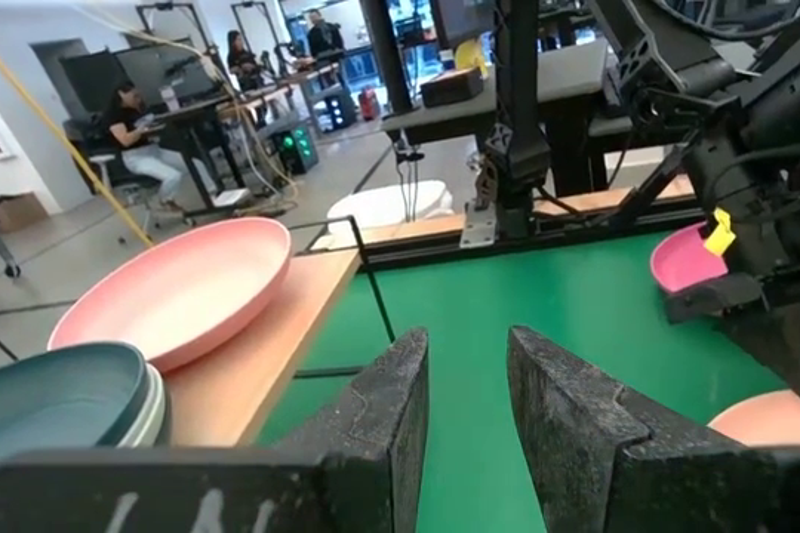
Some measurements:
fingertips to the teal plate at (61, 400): 28.6 centimeters.
